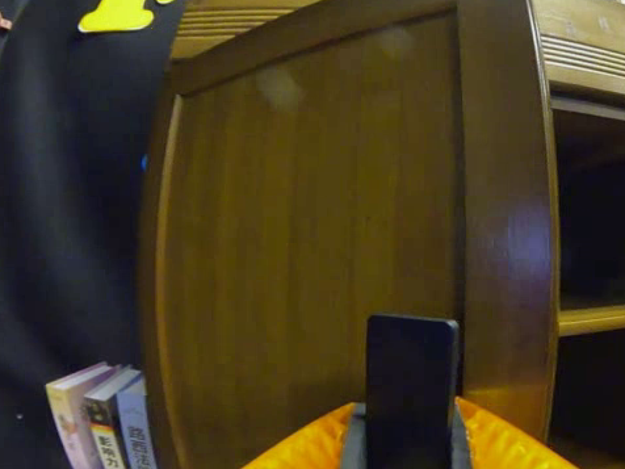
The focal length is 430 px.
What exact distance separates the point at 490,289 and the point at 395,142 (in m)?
0.079

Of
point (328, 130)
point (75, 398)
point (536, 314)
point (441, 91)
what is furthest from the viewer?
point (75, 398)

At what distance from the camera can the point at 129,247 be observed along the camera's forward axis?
2.364 feet

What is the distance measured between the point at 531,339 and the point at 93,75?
895mm

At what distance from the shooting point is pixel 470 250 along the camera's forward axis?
0.146 meters

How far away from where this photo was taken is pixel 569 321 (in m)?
0.313

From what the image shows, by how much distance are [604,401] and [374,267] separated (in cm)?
56.5

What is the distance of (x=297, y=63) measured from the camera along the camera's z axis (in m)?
0.209

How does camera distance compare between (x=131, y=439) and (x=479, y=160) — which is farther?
(x=131, y=439)

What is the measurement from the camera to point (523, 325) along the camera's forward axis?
0.425 ft

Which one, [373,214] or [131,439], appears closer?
[373,214]

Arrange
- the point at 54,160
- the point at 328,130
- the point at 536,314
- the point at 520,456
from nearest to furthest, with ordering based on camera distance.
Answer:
the point at 520,456, the point at 536,314, the point at 328,130, the point at 54,160

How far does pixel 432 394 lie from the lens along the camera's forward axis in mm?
111

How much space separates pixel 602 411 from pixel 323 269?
583mm

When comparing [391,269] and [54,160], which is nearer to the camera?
[391,269]

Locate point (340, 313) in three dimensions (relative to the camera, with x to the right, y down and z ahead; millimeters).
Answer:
(11, 38, 178)

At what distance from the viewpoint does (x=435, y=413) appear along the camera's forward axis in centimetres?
11.0

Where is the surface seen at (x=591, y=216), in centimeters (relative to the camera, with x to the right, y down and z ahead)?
(42.6, -2.8, 54.3)

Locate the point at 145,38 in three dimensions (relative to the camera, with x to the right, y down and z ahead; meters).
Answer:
(-0.371, -0.444, 0.741)

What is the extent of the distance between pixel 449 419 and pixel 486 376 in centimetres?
3.7

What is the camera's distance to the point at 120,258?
0.717 metres

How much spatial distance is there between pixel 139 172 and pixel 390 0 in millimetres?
662

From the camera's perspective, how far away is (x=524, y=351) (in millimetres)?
127
